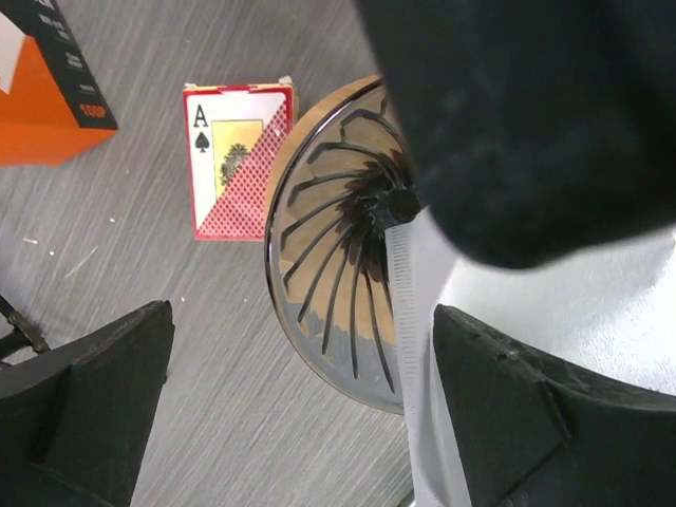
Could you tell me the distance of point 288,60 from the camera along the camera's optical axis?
0.275 metres

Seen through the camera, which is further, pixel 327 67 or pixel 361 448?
pixel 361 448

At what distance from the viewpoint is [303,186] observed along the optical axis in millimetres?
136

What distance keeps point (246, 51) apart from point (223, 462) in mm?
296

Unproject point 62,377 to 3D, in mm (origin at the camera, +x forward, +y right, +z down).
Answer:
(81, -51, 23)

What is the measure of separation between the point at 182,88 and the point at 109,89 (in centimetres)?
4.9

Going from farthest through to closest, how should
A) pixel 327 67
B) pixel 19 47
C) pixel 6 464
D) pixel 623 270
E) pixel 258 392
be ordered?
pixel 258 392
pixel 327 67
pixel 19 47
pixel 623 270
pixel 6 464

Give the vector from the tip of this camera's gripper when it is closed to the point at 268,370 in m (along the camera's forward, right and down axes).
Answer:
(0.177, -0.038, 0.065)

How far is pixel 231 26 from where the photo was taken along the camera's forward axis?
0.272 meters

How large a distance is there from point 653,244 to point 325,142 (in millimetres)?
86

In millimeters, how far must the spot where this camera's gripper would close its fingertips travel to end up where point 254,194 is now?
143

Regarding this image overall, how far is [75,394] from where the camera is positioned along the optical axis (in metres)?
0.084

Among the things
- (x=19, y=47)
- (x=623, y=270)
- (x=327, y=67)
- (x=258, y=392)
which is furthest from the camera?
(x=258, y=392)

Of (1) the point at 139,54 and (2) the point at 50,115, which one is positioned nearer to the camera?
(2) the point at 50,115

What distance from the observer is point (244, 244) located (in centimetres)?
30.4

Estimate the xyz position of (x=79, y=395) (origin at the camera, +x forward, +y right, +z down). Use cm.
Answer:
(8.6, -5.1, 2.8)

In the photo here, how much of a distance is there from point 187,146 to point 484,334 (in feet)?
0.786

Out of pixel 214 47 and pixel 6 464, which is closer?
pixel 6 464

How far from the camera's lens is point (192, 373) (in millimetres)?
331

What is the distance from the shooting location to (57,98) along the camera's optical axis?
23.6cm

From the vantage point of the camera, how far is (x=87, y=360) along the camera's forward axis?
90 mm

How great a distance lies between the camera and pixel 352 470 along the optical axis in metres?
0.340

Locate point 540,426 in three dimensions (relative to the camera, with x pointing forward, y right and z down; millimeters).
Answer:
(83, 36, 31)

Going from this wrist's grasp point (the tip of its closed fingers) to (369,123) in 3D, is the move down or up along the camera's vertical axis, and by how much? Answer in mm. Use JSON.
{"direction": "up", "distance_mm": 58}

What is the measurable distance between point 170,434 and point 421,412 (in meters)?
0.278

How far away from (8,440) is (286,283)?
84 millimetres

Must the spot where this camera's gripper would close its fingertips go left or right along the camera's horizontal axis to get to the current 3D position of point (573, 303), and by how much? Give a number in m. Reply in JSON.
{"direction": "right", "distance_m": 0.072}
